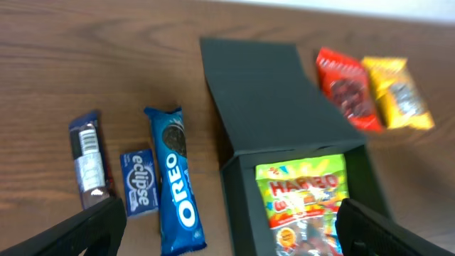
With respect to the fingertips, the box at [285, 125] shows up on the right side of the frame.
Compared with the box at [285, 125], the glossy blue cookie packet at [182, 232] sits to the left in the photo.
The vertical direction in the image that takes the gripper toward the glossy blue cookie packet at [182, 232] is down.
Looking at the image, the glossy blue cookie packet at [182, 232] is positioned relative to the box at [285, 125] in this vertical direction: down.
